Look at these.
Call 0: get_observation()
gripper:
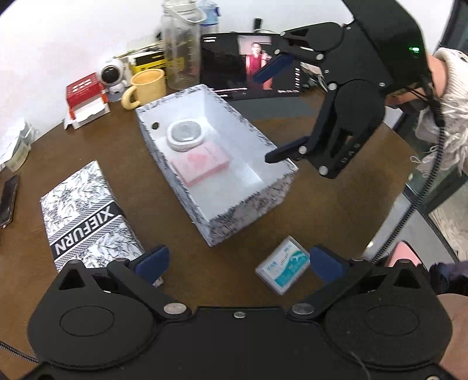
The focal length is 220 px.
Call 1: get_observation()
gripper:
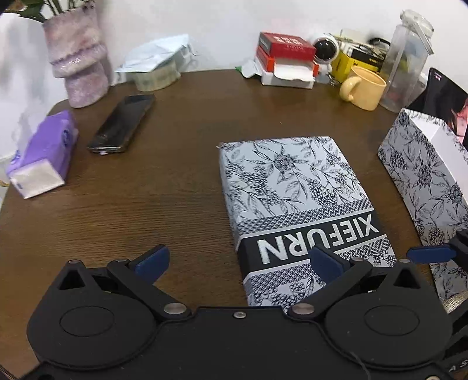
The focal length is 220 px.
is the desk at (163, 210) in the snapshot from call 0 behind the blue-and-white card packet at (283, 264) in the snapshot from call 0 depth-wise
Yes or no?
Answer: yes
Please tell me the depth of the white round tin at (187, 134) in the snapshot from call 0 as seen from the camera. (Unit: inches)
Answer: ~16.5 in
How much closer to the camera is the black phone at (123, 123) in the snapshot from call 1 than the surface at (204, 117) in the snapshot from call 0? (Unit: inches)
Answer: 5.3 in
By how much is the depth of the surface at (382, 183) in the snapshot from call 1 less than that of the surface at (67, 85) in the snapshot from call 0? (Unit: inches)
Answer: 4.9 in
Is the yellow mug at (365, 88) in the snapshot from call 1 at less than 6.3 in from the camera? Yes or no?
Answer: no
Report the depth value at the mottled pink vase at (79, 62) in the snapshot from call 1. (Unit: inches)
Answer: ~12.3 in
